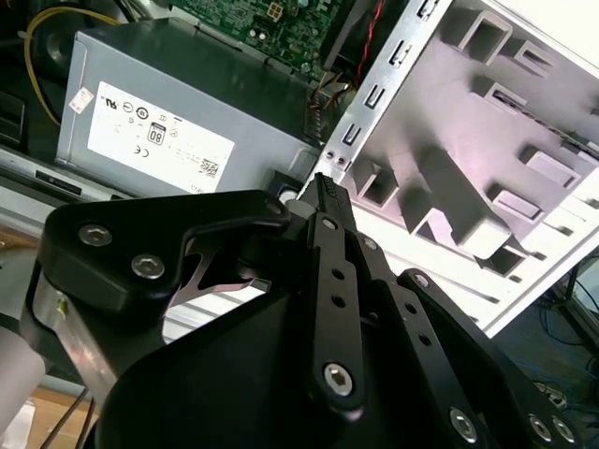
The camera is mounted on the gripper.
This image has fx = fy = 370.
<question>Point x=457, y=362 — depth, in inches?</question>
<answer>about 3.9 in</answer>
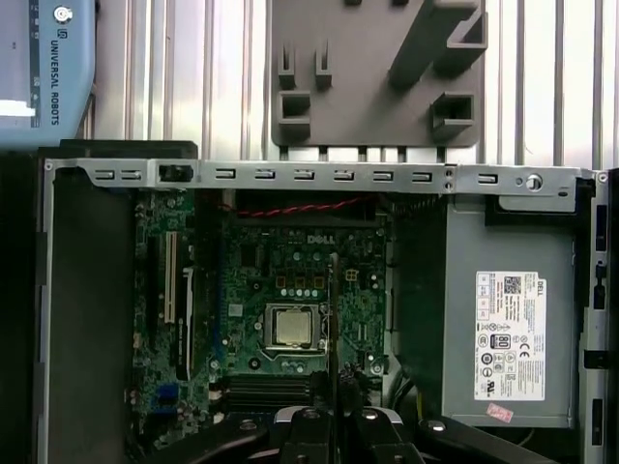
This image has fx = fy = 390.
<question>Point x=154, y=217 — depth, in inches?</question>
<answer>about 14.6 in</answer>
